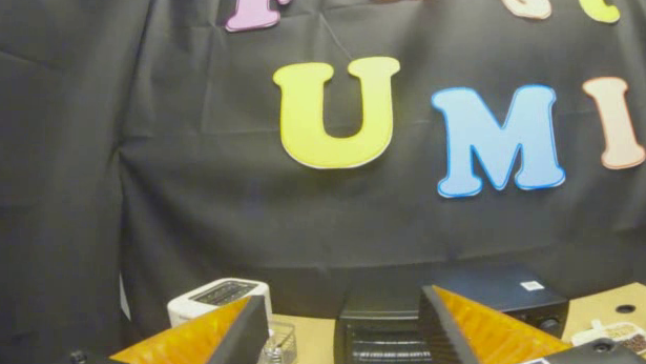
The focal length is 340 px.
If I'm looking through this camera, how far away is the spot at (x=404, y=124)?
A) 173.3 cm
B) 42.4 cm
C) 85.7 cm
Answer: C)
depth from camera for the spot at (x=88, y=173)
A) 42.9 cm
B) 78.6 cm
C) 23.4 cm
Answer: B)
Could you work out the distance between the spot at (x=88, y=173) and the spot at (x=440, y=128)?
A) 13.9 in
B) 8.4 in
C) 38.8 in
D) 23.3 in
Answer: C)
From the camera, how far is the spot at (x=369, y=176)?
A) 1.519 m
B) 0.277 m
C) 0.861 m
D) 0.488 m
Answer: C)
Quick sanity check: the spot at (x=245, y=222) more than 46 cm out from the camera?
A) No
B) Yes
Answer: B)
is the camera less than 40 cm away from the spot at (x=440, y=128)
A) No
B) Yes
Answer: A)
